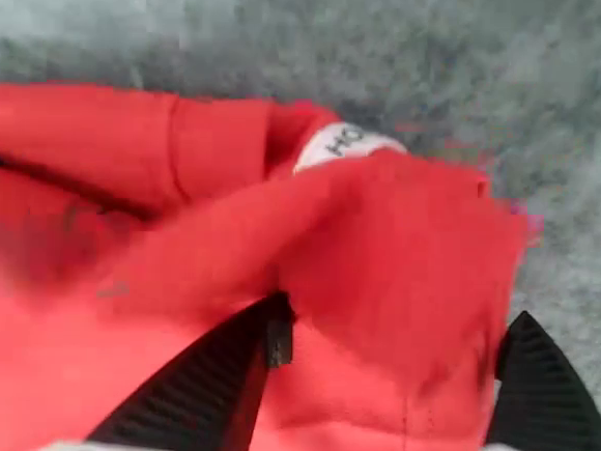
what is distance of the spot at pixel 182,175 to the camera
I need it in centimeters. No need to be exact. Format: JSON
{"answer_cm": 9}
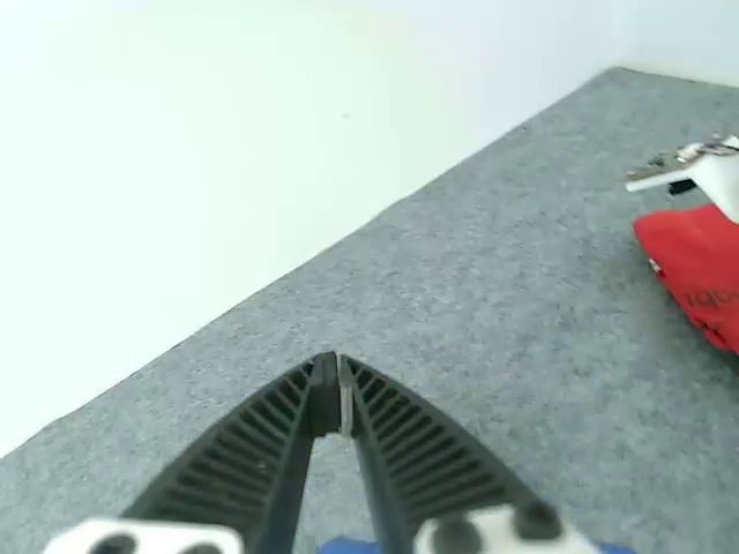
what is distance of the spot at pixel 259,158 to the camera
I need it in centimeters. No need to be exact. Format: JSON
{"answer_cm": 50}
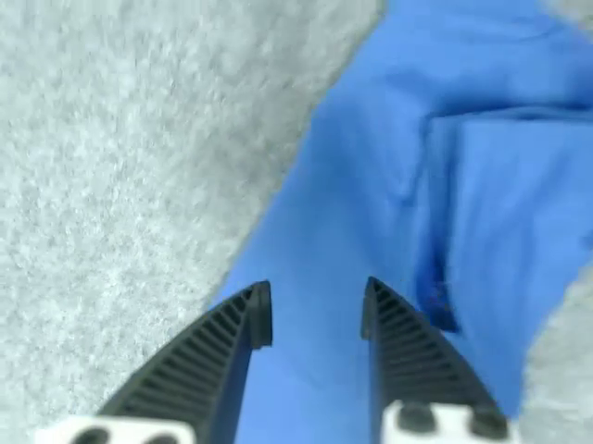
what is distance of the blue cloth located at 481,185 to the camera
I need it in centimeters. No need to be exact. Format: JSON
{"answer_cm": 17}
